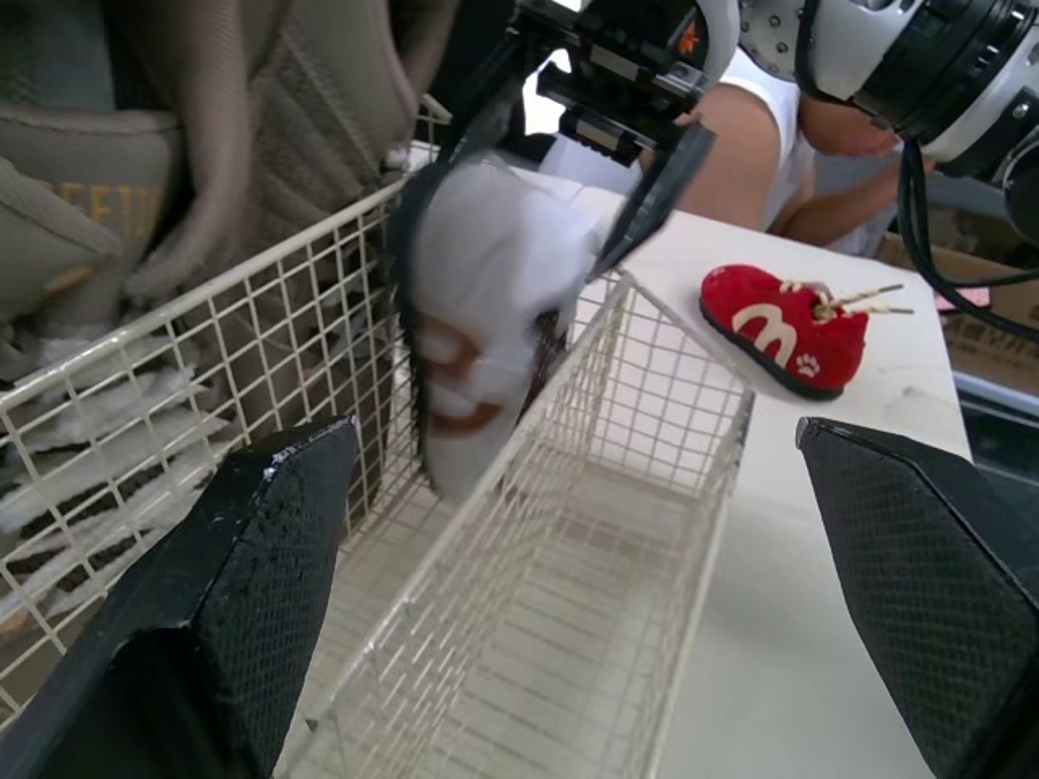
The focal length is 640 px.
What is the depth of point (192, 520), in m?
0.066
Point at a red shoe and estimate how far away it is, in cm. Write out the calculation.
Pixel: (799, 333)
Opposite edges: (708, 322), (864, 344)
Size in the image = sqrt((864 - 708)^2 + (344 - 322)^2) = 158 px
Physical size: about 11.8 cm
Distance from the camera = focal length * physical size / size in the image = 640 * 11.8 / 158 = 47.8 cm
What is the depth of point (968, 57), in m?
0.222
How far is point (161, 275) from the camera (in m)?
0.140
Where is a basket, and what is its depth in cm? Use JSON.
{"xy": [507, 633], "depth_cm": 30.0}
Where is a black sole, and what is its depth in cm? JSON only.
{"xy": [799, 388], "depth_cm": 46.8}
